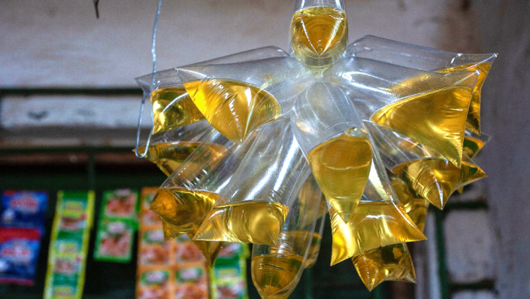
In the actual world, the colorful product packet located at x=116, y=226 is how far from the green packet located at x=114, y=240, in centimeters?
3.5 cm

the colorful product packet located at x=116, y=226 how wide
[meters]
0.088 m

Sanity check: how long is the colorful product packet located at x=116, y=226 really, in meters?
0.168 m

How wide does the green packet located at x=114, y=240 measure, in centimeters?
8.5 cm

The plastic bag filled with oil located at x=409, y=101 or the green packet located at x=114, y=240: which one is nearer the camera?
the plastic bag filled with oil

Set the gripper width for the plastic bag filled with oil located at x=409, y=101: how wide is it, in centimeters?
6.6 cm

